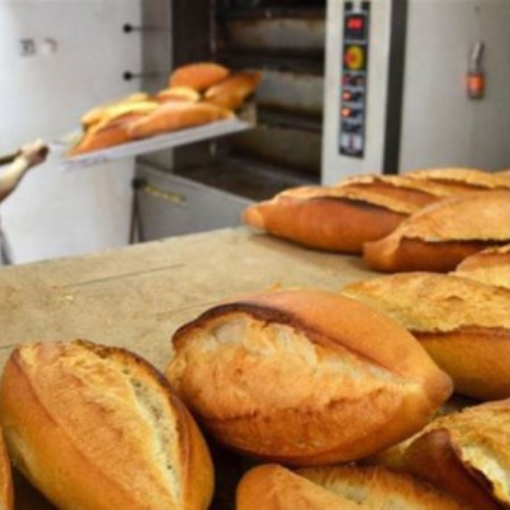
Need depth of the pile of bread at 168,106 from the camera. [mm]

3380

